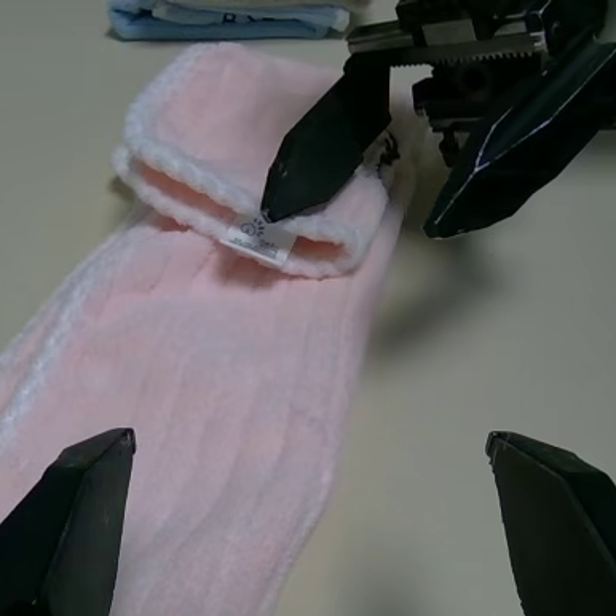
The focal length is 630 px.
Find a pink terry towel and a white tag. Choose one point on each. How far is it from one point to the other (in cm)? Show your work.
Pink terry towel: pixel (176, 339), depth ≈ 22.9 cm
White tag: pixel (264, 240), depth ≈ 24.7 cm
Gap in the image plane ≈ 5.1 cm
Depth gap = 24.7 - 22.9 = 1.8 cm
Total distance = √(gap in the image plane² + depth gap²) = √(5.1² + 1.8²) = 5.4 cm
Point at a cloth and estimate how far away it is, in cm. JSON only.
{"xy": [130, 27], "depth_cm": 47.0}
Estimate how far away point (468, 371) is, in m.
0.23
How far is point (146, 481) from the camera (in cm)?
19.4
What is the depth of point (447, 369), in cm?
23.1
